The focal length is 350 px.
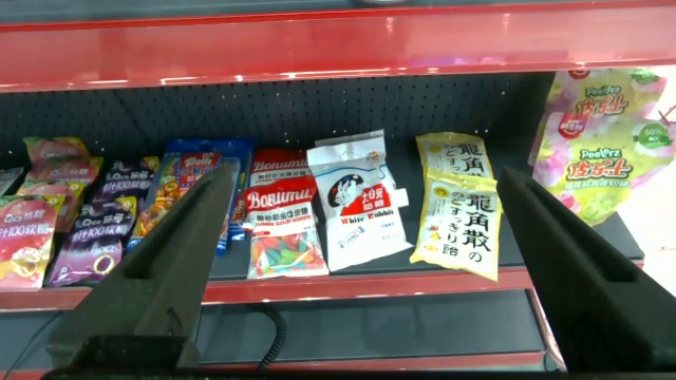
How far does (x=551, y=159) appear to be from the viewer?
19.53 inches

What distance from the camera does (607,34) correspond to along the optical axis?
8.63 inches

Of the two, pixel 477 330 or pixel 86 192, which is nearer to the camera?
pixel 86 192

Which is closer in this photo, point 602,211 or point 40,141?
point 602,211

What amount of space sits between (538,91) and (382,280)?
1.437 ft

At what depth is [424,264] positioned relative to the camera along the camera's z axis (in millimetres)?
542

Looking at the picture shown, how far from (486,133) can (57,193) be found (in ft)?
2.634

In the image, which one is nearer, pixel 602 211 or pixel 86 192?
pixel 602 211

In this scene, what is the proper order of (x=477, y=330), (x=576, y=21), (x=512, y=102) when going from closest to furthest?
(x=576, y=21) → (x=512, y=102) → (x=477, y=330)

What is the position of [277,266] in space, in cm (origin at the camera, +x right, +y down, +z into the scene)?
(-9.1, 11.7, 54.1)

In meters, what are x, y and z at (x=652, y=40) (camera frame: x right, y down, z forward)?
(0.203, -0.097, 0.223)

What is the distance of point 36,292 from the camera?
54.9 cm

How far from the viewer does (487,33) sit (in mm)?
215

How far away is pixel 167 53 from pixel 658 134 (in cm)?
58.6

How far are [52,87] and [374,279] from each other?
446 millimetres

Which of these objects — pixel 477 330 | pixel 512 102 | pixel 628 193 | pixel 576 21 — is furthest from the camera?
pixel 477 330

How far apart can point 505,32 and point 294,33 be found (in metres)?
0.130

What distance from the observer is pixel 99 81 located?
0.716 ft

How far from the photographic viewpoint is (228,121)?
0.654 metres

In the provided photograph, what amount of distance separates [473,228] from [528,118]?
274mm

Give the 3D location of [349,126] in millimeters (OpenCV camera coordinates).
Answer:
(25, -126, 673)

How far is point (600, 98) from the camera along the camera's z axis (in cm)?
56.1

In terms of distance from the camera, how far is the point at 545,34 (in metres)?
0.217
